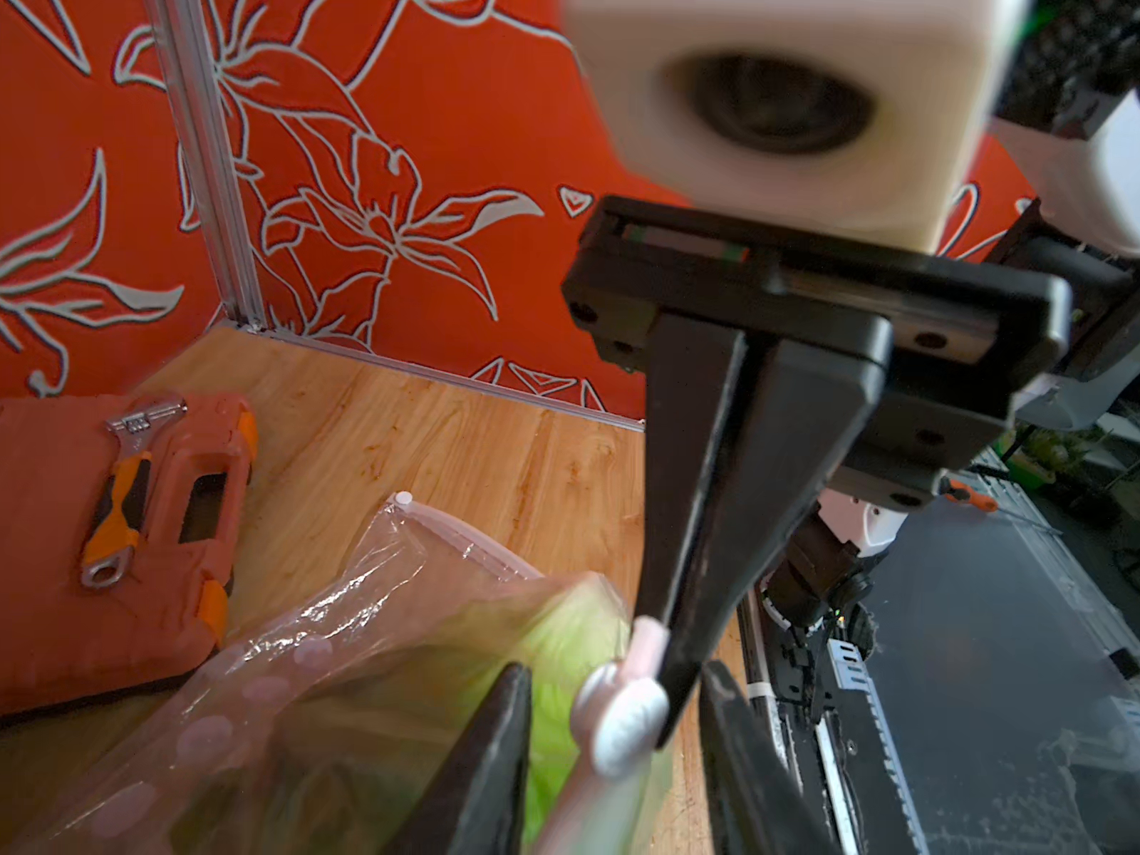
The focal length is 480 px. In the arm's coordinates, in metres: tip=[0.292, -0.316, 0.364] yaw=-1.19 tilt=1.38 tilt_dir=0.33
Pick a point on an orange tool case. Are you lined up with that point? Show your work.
Orange tool case: pixel (142, 630)
Going straight down, the gripper lands at: (613, 684)
Gap right in the picture ≈ -0.270 m
Gap up in the picture ≈ 0.132 m
Picture right, in the arm's axes = (cos(yaw), sin(yaw)) = (cos(-1.19), sin(-1.19)) = (0.372, -0.928)
Picture up, in the arm's axes = (-sin(yaw), cos(yaw)) = (0.928, 0.372)
Move = gap right · picture right + gap up · picture up = -0.270 · (0.372, -0.928) + 0.132 · (0.928, 0.372) = (0.022, 0.300) m
Target = tip + move = (0.292, -0.316) + (0.022, 0.300) = (0.314, -0.016) m
Length of the move = √(0.022² + 0.300²) = 0.301 m
Lined up (within 0.02 m)? 0.301 ≥ 0.02, so no
